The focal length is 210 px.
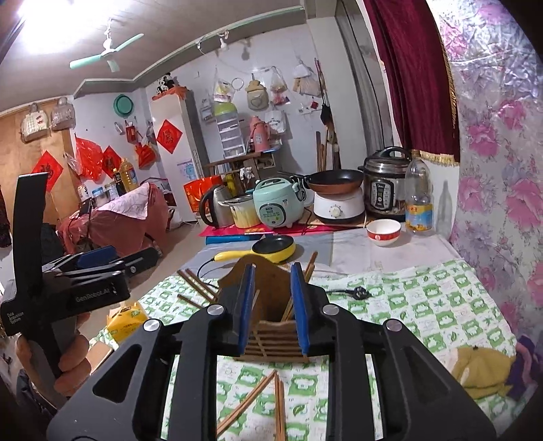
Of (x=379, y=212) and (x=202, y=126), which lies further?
(x=202, y=126)

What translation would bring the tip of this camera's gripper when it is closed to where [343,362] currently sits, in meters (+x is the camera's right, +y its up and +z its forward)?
(0.021, -0.008, -0.080)

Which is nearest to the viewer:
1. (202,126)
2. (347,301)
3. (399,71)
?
(347,301)

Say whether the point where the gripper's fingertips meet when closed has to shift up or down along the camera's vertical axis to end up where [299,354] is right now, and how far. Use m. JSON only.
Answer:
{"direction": "down", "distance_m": 0.188}

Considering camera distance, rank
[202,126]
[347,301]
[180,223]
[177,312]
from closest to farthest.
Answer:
1. [347,301]
2. [177,312]
3. [202,126]
4. [180,223]

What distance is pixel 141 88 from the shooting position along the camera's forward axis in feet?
7.494

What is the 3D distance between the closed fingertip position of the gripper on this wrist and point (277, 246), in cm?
57.6

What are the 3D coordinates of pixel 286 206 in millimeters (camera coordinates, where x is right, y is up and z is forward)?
(62, 43, 871)

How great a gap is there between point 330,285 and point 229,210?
2.400 feet

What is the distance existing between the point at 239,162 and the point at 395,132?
1596mm

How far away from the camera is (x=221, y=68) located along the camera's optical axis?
2069 mm

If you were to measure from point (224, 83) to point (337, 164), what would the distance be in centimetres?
168.0

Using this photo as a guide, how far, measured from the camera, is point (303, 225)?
926mm

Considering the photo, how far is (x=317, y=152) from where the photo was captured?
2271mm

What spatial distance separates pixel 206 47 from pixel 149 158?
1734 mm

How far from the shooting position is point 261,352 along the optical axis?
0.982ft

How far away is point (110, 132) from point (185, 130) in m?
1.167

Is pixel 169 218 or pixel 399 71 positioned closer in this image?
pixel 399 71

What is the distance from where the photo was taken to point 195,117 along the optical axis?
2.345 meters

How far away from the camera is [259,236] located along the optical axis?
96.8 cm

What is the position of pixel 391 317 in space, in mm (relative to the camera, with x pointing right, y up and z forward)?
(240, -200, 332)

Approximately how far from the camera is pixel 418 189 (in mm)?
585

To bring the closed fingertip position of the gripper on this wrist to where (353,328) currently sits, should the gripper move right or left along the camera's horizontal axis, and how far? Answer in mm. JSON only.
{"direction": "right", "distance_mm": 29}

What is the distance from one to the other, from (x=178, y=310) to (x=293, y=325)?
1.251 ft

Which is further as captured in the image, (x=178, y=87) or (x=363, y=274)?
(x=178, y=87)

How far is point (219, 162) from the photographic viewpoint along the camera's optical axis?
2165mm

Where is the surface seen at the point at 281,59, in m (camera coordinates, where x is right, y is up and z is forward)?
(0.109, 1.807, 1.896)
